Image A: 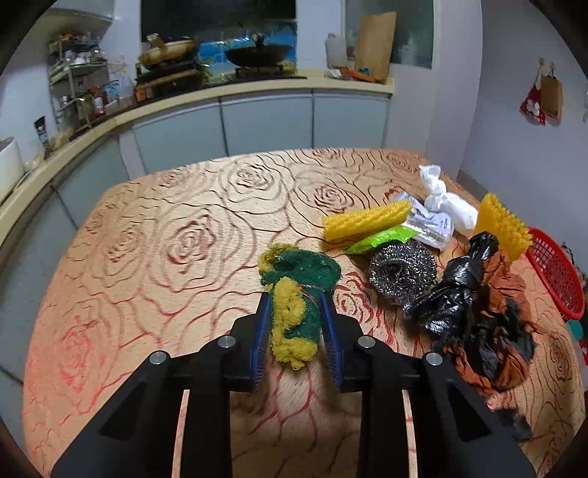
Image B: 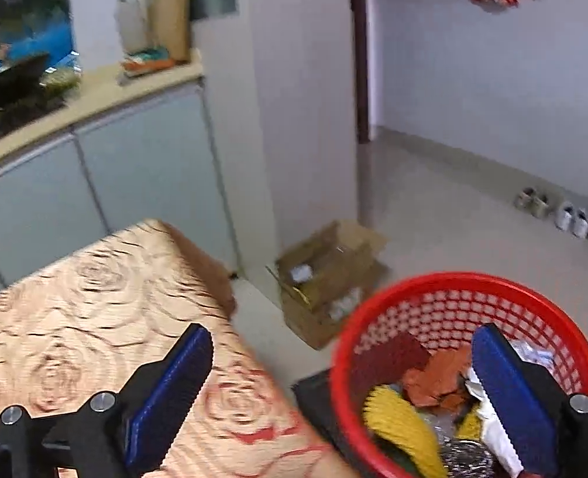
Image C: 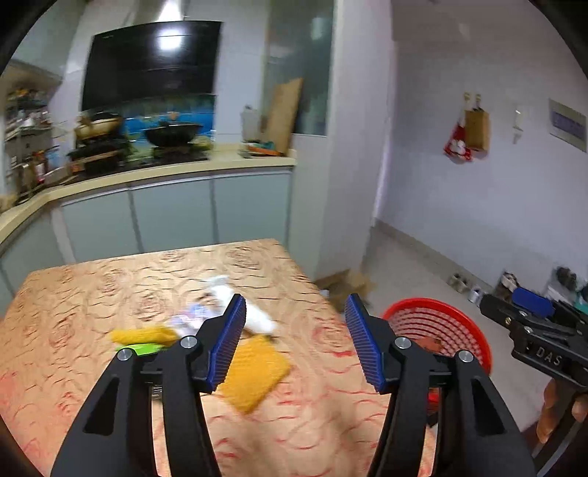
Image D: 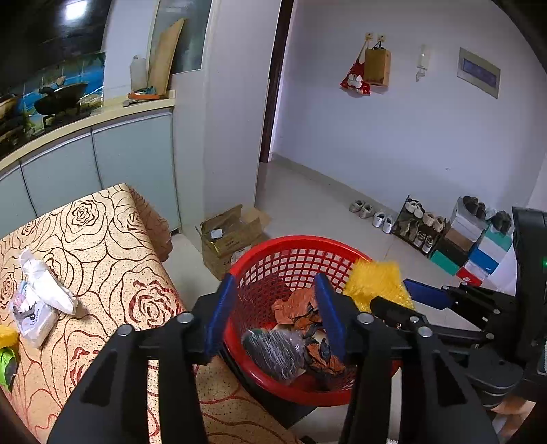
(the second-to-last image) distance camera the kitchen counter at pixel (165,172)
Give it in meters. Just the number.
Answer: 0.776
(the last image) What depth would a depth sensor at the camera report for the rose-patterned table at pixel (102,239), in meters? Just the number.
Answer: 0.204
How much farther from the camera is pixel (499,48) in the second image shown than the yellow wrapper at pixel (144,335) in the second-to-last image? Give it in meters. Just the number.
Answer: 1.230
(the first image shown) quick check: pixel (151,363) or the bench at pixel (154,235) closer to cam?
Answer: pixel (151,363)
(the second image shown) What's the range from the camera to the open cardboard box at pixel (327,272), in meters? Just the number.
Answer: 0.992
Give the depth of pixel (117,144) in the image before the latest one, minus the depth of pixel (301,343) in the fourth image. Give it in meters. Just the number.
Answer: 0.510
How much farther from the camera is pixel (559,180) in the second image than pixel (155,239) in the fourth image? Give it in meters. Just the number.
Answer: 1.030
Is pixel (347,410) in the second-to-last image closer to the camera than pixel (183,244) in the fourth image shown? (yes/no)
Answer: yes
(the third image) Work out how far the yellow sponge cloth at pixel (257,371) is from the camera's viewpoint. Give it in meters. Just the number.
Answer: 0.199
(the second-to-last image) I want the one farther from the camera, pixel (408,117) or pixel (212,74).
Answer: pixel (408,117)
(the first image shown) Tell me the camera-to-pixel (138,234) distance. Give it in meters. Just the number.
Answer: 0.229
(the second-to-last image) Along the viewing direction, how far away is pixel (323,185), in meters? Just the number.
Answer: 0.887
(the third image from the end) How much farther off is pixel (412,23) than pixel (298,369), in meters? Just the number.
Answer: 0.723
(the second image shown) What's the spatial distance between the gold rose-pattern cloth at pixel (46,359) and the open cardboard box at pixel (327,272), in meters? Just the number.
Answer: 0.802
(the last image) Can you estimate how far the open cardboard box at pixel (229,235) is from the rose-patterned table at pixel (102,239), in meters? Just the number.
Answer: 0.699
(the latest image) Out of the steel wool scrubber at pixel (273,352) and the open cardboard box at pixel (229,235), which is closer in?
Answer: steel wool scrubber
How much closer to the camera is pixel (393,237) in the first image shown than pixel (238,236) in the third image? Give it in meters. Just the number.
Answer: 0.910
